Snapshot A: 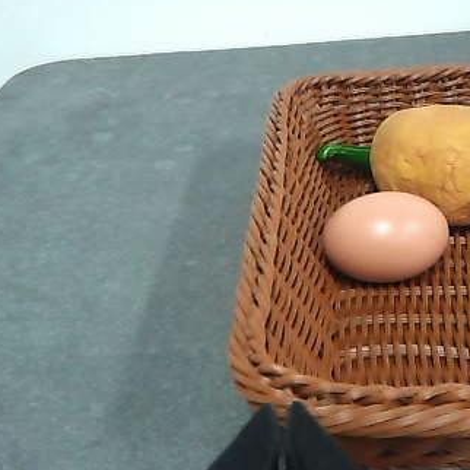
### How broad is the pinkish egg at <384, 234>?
59 mm

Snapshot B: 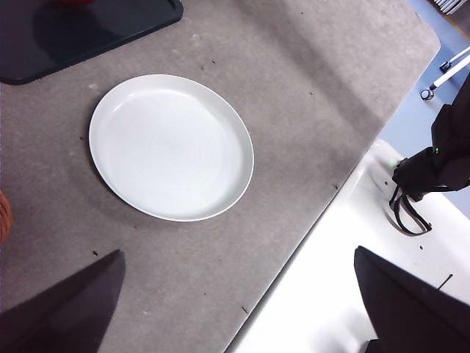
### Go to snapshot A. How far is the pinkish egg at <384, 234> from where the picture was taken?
302 mm

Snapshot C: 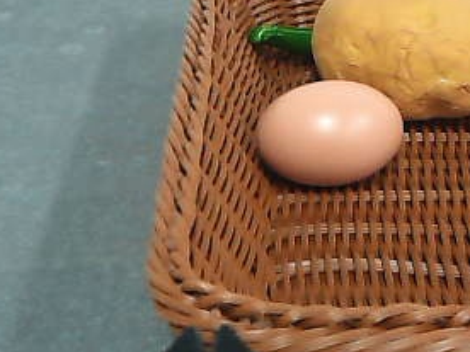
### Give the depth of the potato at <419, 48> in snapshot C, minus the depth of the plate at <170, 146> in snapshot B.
-66 mm

